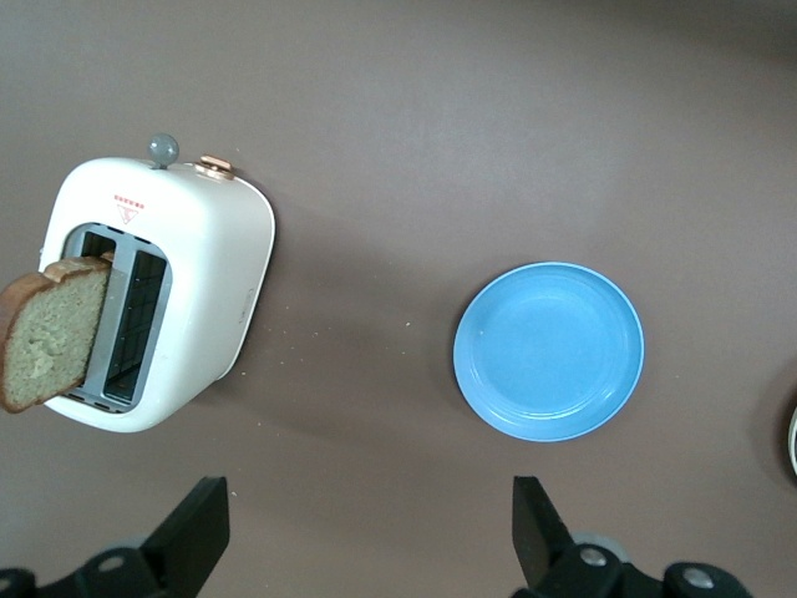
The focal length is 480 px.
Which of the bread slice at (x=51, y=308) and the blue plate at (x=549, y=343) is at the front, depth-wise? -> the bread slice
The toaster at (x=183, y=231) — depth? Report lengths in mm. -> approximately 364mm
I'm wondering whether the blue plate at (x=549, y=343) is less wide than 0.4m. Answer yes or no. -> yes
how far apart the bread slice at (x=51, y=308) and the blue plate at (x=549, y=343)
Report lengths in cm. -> approximately 45.2cm
